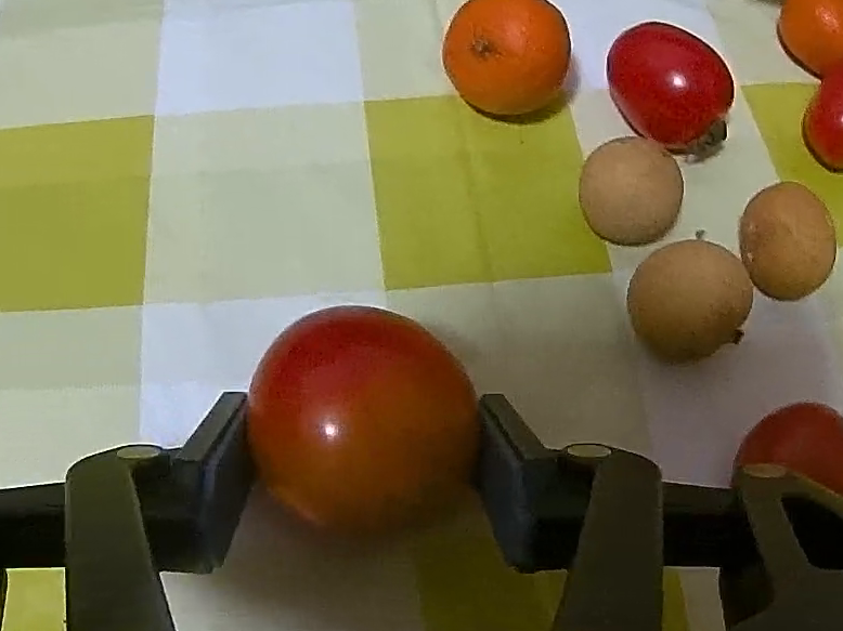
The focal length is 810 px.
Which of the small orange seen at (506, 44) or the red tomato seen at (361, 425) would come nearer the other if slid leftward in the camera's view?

The small orange

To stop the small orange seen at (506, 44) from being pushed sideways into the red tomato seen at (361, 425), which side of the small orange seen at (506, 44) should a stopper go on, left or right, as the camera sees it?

Left

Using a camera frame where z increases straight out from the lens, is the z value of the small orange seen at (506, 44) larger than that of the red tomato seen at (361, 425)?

Yes

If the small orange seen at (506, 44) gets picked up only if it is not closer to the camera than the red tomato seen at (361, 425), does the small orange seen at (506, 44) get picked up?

Yes

